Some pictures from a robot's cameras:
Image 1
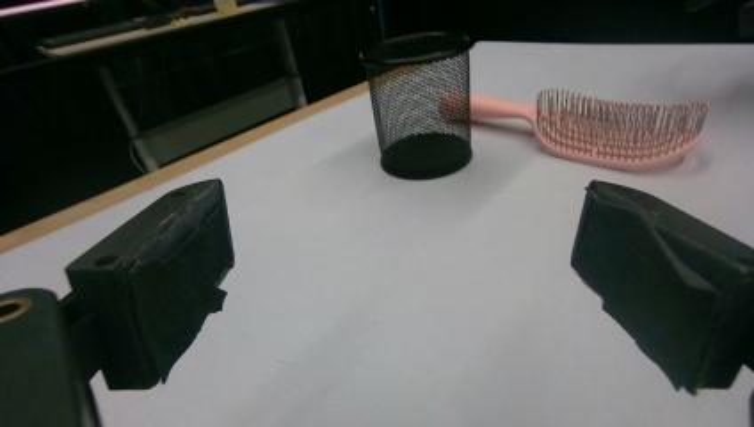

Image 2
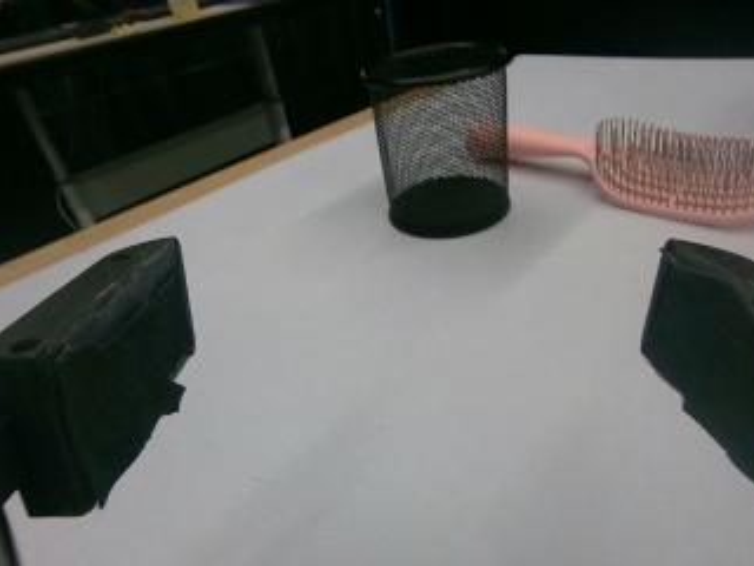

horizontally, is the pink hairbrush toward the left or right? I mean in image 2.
right
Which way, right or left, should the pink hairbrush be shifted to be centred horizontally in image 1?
left
